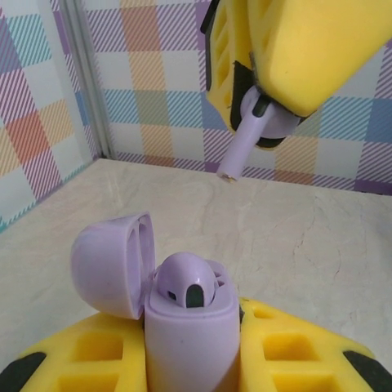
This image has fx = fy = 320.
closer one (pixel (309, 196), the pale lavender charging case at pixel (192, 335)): pale lavender charging case at pixel (192, 335)
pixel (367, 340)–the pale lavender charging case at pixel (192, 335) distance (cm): 40.5
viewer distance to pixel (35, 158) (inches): 27.6
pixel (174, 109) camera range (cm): 78.0
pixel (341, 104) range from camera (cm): 63.5
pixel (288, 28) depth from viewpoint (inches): 2.9
